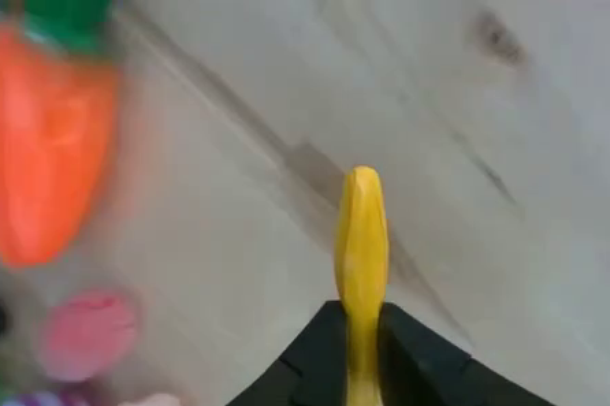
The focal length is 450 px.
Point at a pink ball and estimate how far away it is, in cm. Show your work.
Pixel: (89, 332)
Edges: (68, 301), (106, 369)
Span in the image = √((106 − 68)² + (369 − 301)²) = 78 px
Real span ≈ 2.6 cm
Depth = focal length × real span / span in the image = 450 × 2.6 / 78 = 15.0 cm
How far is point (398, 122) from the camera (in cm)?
14.3
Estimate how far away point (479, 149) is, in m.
0.142
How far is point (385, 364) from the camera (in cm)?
9.4
